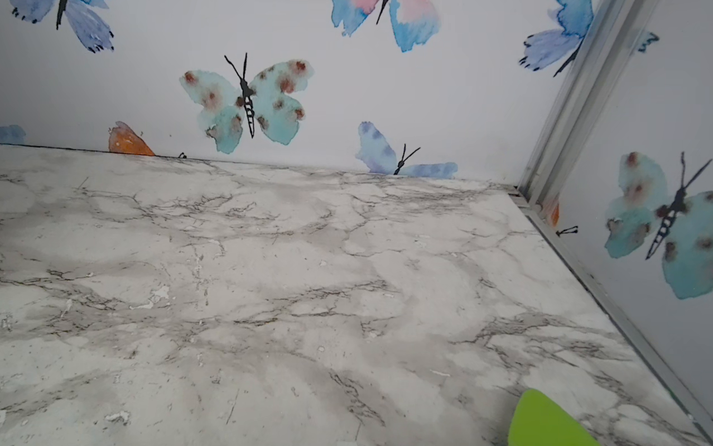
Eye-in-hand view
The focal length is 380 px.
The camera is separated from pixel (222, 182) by 38.9 centimeters.
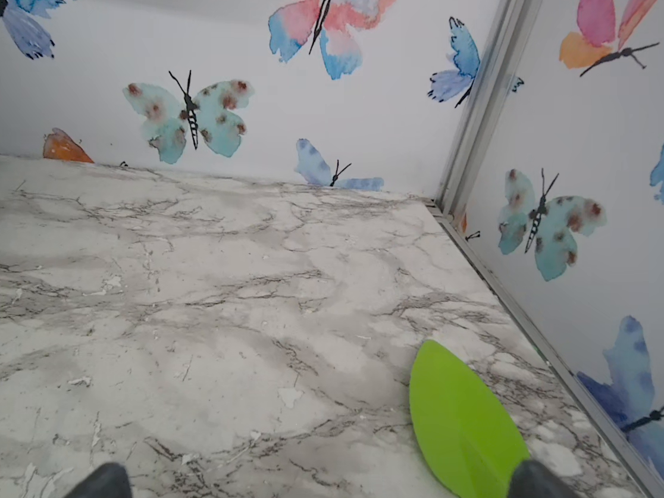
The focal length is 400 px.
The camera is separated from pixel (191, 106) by 48.5 centimeters.
